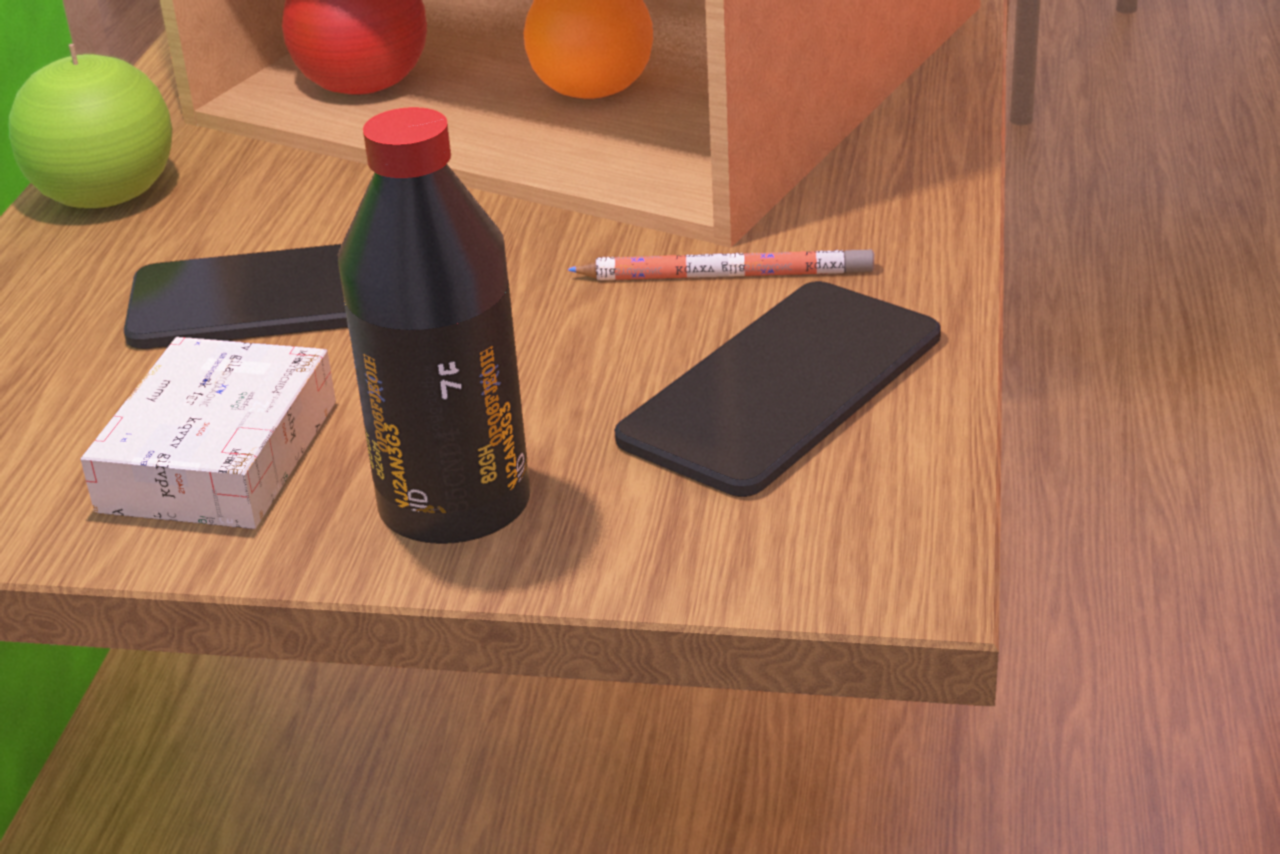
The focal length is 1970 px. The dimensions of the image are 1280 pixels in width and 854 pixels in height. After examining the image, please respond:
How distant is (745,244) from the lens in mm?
945

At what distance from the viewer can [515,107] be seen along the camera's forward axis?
1.064 m

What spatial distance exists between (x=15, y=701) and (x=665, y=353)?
845 millimetres

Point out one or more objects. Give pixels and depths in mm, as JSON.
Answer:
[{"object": "box", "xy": [210, 433], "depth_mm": 784}, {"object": "phone", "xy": [236, 297], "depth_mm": 912}]

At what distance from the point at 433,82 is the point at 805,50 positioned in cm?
23.8

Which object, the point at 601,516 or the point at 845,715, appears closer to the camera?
the point at 601,516

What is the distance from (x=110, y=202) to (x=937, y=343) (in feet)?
1.398

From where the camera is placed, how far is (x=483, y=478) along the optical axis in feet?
2.460

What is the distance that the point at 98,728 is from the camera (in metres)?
1.597

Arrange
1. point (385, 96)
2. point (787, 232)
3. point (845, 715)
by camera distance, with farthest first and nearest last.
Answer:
point (845, 715), point (385, 96), point (787, 232)

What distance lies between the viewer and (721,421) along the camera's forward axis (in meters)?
0.807

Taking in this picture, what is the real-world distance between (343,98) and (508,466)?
399 millimetres

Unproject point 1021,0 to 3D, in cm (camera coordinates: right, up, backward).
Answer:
(45.0, 50.3, -232.7)

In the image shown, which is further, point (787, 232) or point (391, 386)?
point (787, 232)

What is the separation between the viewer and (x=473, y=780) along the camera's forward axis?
1525mm

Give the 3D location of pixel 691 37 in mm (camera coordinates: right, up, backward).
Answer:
(30, 223, -1130)

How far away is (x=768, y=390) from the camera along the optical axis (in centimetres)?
82.4

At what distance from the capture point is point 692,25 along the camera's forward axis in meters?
1.144
